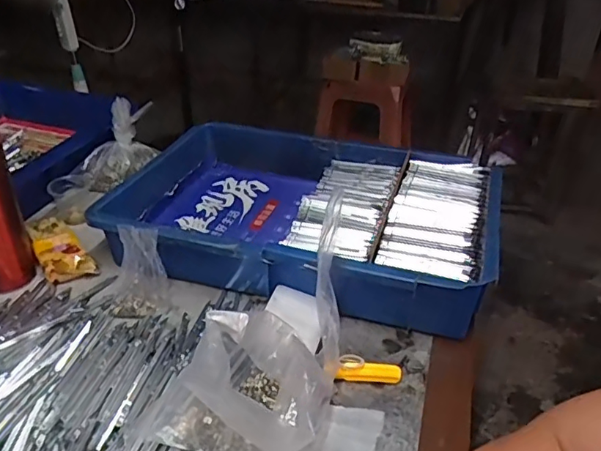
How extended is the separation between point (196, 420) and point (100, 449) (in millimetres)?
73

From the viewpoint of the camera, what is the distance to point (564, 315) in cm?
145.4

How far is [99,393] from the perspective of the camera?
16.86 inches

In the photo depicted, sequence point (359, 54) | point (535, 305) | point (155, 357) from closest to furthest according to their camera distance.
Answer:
point (155, 357) < point (535, 305) < point (359, 54)

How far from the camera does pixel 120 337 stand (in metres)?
0.474

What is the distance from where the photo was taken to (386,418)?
44.5 centimetres

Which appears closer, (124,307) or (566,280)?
(124,307)

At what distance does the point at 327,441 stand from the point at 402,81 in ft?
4.685

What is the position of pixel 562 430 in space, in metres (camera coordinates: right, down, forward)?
(0.142, 0.111, 0.288)

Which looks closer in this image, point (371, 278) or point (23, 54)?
point (371, 278)

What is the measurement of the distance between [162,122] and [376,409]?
1743 mm

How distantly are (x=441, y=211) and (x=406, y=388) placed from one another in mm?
202

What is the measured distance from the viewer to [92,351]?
46.6 cm

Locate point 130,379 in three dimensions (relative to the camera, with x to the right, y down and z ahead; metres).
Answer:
(-0.142, 0.129, 0.442)

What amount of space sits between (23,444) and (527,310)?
4.278 feet

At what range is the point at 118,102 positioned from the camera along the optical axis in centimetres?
72.0

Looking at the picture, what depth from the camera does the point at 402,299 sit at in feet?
1.612

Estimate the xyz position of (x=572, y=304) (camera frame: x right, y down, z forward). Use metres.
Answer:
(0.741, 0.216, 1.444)

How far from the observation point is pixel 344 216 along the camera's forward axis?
1.980ft

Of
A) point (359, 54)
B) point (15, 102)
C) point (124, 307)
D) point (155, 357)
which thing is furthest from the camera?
point (359, 54)

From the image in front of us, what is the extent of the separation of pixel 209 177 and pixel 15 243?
0.291 metres

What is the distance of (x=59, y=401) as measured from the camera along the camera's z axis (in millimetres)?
418

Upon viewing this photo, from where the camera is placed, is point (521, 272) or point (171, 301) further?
point (521, 272)
